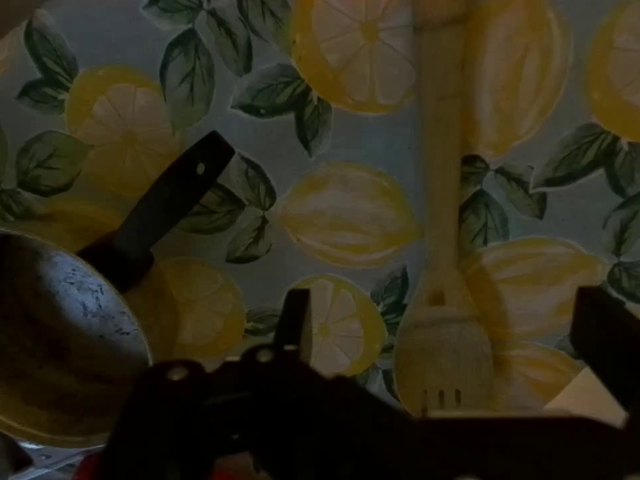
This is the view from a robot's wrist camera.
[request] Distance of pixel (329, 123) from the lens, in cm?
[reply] Along the camera's viewing axis, pixel (329, 123) is 27.6 cm out.
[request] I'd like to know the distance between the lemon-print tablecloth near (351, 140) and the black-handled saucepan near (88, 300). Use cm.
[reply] The distance separating the lemon-print tablecloth near (351, 140) and the black-handled saucepan near (88, 300) is roughly 22.5 cm.
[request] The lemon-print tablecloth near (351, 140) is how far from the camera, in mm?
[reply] In camera coordinates, the lemon-print tablecloth near (351, 140) has a depth of 276 mm.
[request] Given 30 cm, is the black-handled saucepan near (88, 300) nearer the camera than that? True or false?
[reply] false
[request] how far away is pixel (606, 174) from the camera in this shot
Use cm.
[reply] Relative to the camera, pixel (606, 174) sits at a depth of 25.5 cm.
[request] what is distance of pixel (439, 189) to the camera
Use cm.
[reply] In this image, the depth of pixel (439, 189) is roughly 27.1 cm.
